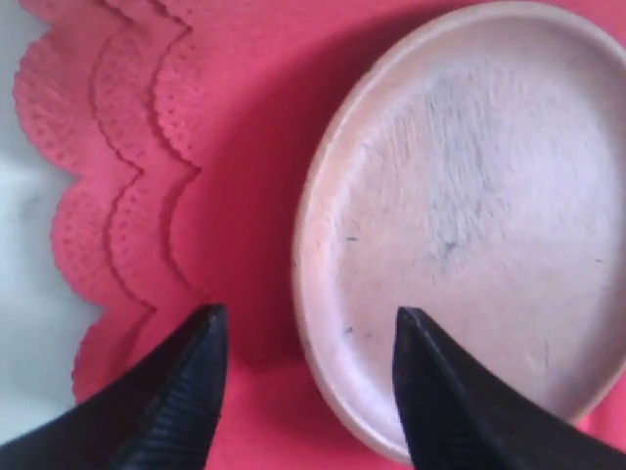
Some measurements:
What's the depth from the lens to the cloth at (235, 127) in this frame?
5.1 inches

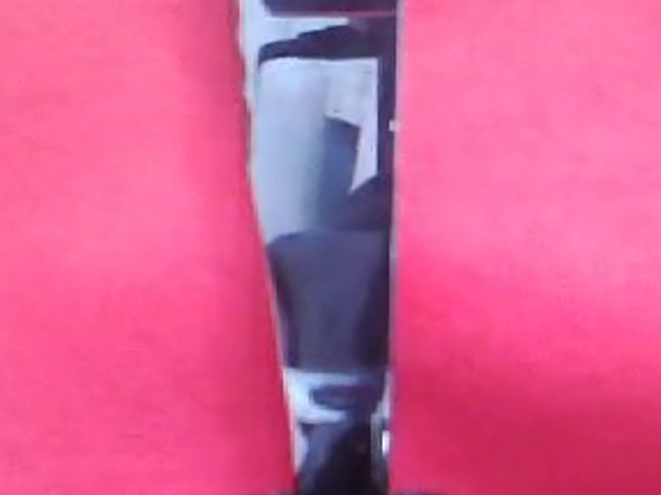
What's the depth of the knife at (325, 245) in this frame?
4.8 inches

